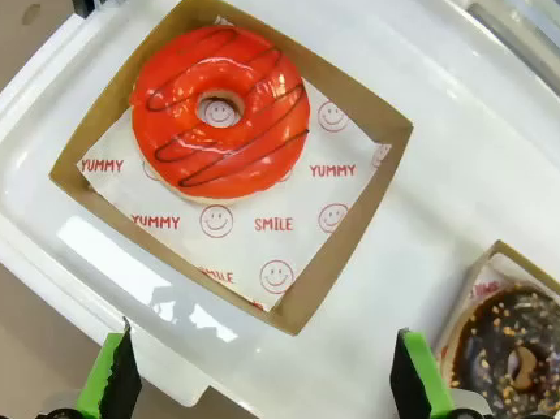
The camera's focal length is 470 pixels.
Which is safer from a crop that removes the bottom part of the photo, the chocolate donut @ x=512, y=357 or the red glazed donut @ x=206, y=162?
a. the red glazed donut b. the chocolate donut
a.
If the arm was aimed at the chocolate donut @ x=512, y=357 but stopped at the red glazed donut @ x=206, y=162, on which side of its target did it miss, left or right?
a. left b. right
a.
